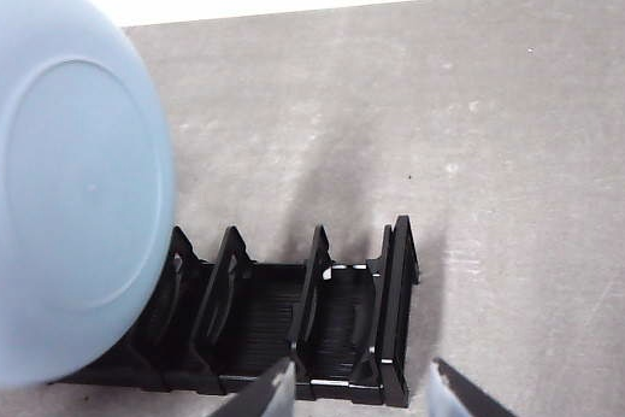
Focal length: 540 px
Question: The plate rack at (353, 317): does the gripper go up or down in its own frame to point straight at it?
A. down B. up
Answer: A

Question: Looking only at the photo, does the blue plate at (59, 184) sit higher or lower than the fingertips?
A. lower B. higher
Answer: B

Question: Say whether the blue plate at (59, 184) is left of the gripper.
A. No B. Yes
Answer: B

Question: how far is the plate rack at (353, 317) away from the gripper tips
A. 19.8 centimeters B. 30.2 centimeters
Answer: B

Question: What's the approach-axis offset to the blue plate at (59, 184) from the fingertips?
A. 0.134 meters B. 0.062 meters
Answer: A

